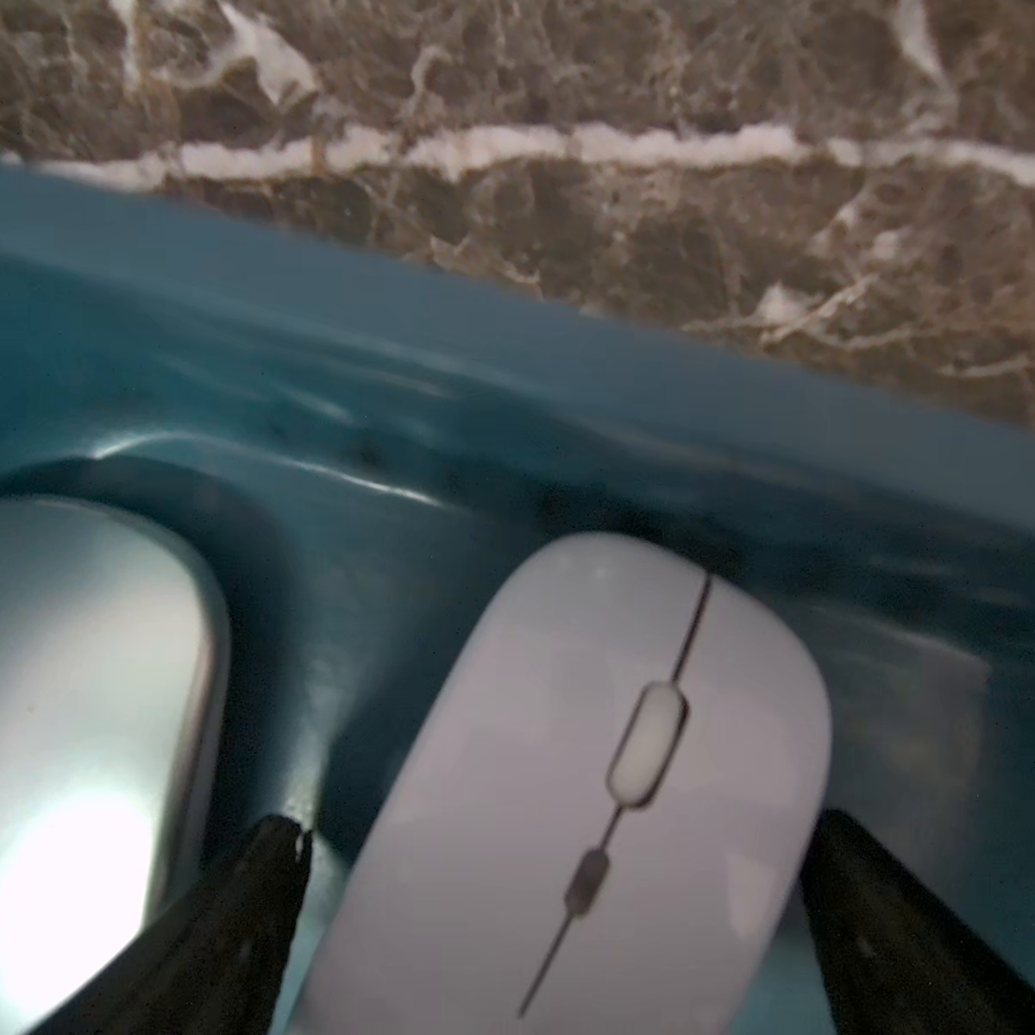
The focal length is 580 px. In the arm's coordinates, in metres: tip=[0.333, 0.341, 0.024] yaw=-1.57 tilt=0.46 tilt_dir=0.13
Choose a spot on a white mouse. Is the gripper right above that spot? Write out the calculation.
White mouse: at (584, 787)
Where the gripper would land: (548, 849)
Offset right in the picture ≈ 0.006 m
Offset up in the picture ≈ 0.019 m
Picture right, in the arm's axes = (cos(yaw), sin(yaw)) = (cos(-1.57), sin(-1.57)) = (0.001, -1.000)
Picture up, in the arm's axes = (-sin(yaw), cos(yaw)) = (1.000, 0.001)
Move = offset right × picture right + offset up × picture up = 0.006 × (0.001, -1.000) + 0.019 × (1.000, 0.001) = (0.019, -0.006) m
New position = tip + move = (0.333, 0.341) + (0.019, -0.006) = (0.352, 0.335) m
Length of the move = √(0.019² + (-0.006)²) = 0.01992 m
Lined up (within 0.02 m)? 0.01992 < 0.02, so yes
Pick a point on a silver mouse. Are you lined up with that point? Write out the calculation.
Silver mouse: at (10, 762)
Where the gripper would land: (548, 849)
Offset right in the picture ≈ -0.078 m
Offset up in the picture ≈ 0.017 m
Picture right, in the arm's axes = (cos(yaw), sin(yaw)) = (cos(-1.57), sin(-1.57)) = (0.001, -1.000)
Picture up, in the arm's axes = (-sin(yaw), cos(yaw)) = (1.000, 0.001)
Move = offset right × picture right + offset up × picture up = -0.078 × (0.001, -1.000) + 0.017 × (1.000, 0.001) = (0.017, 0.078) m
New position = tip + move = (0.333, 0.341) + (0.017, 0.078) = (0.350, 0.419) m
Length of the move = √(0.017² + 0.078²) = 0.080 m
Lined up (within 0.02 m)? 0.080 ≥ 0.02, so no
